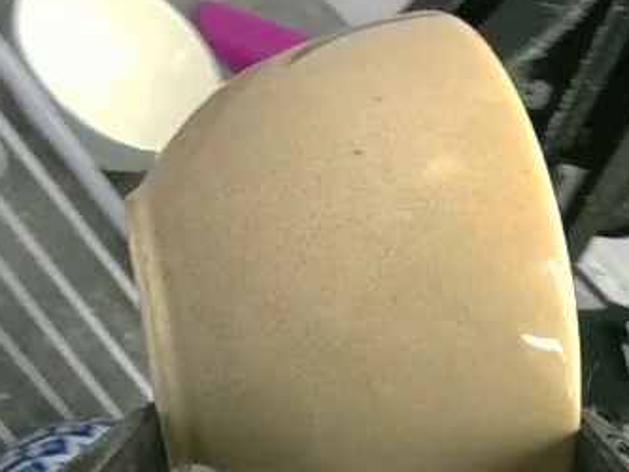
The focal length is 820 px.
How far does the point at x=609, y=191 lie from the point of view of this shot?
=> approx. 21.0 cm
Please tell me the depth of the point at x=501, y=155 as seen from the camera.
=> approx. 12.3 cm
Determine whether the point at x=461, y=423 or the point at x=526, y=80 is closer to the camera.
=> the point at x=461, y=423
